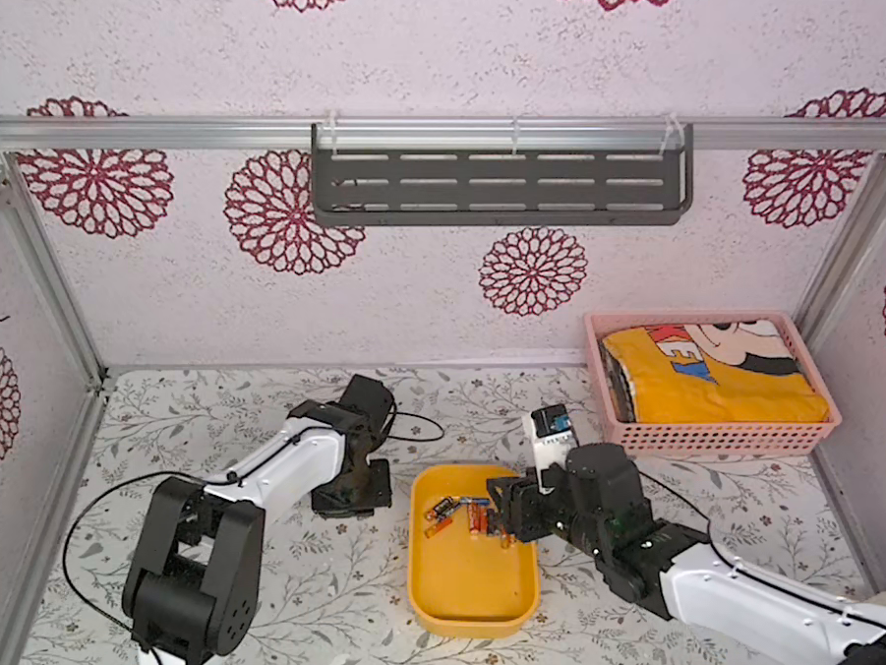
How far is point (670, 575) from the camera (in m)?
0.624
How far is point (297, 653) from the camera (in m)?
0.925
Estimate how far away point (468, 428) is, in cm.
116.4
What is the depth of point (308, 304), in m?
1.181
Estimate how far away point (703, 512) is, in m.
1.062
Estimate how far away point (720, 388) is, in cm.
110.4
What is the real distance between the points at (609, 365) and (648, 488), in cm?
22.6
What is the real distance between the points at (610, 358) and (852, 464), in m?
0.403
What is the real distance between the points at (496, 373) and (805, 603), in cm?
76.7
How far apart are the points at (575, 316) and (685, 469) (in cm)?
31.0
